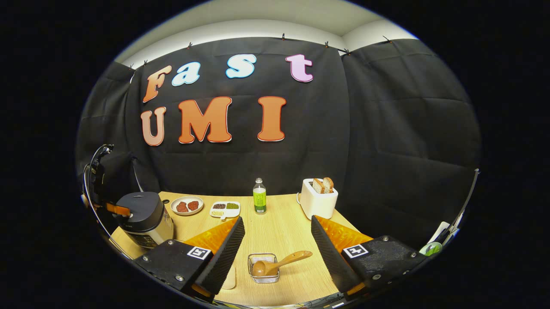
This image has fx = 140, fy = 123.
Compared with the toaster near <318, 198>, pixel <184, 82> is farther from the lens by 13.1 centimetres.
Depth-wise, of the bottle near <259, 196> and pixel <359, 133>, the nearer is the bottle near <259, 196>.
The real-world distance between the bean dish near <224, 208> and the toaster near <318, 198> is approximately 46.9 centimetres.
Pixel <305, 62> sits 70.8 centimetres from the camera.
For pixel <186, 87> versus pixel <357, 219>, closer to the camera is pixel <186, 87>.
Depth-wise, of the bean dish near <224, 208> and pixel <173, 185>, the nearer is the bean dish near <224, 208>.
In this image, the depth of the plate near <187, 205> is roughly 61.0 centimetres.
